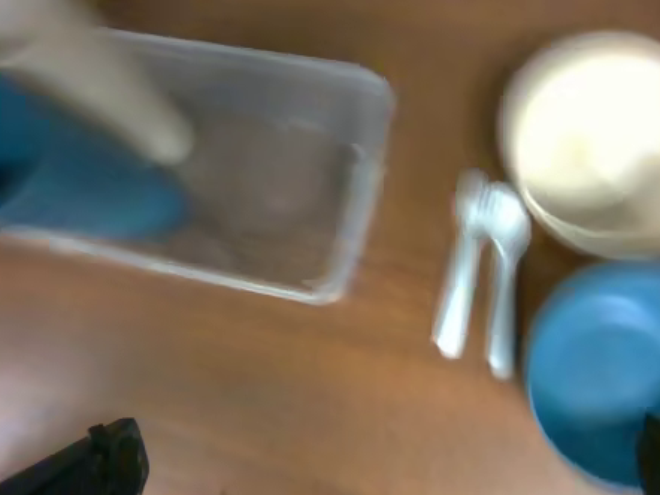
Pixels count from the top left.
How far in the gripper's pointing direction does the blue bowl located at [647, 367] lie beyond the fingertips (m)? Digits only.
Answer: 0.266
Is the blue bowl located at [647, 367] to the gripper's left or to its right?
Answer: right
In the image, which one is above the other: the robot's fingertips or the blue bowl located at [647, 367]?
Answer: the blue bowl located at [647, 367]
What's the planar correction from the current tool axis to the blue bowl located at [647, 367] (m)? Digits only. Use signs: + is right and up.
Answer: [0.225, -0.175]
